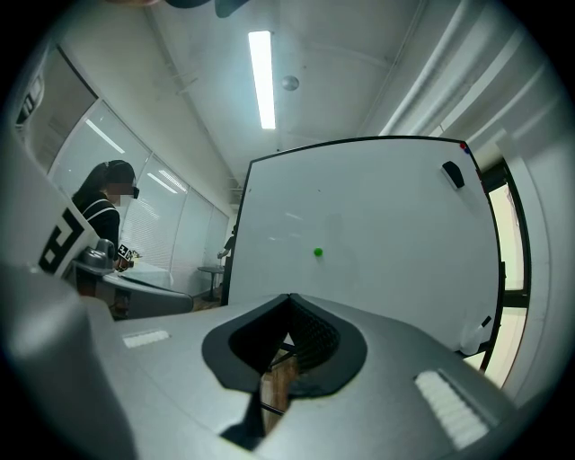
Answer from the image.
The real-world distance between the spot at pixel (x=278, y=137) and the spot at pixel (x=187, y=232) is approximately 2.73 m.
In this image, the spot at pixel (x=278, y=137) is behind the spot at pixel (x=361, y=148) by roughly 1.82 m.
The camera is separated from the spot at pixel (x=229, y=153) by 2.93 m.
The camera sees the spot at pixel (x=187, y=232) at a depth of 2.55 m.
Given the spot at pixel (x=296, y=102) and the spot at pixel (x=185, y=207), the farther one from the lens is the spot at pixel (x=185, y=207).
